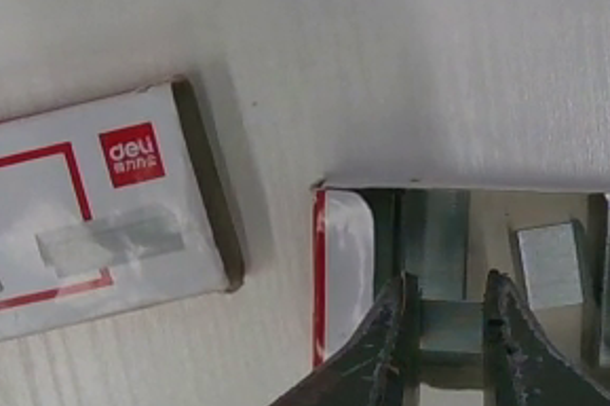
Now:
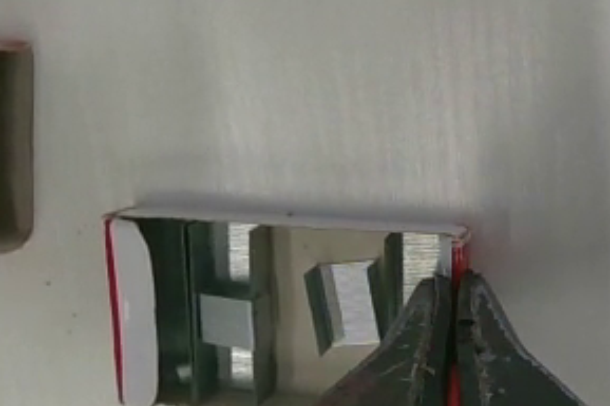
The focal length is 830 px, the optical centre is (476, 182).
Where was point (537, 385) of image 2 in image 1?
on the gripper
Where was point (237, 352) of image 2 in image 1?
out of view
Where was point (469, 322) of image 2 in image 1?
on the gripper
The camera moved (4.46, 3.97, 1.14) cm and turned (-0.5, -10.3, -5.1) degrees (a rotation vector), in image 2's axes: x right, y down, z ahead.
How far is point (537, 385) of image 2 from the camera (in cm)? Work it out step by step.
In image 1: it moves with the camera, so can't triangulate
Depth by eye ≈ 9.5 cm
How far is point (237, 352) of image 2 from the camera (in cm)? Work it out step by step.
In image 1: out of view, so can't triangulate
Depth by eye ≈ 15.6 cm
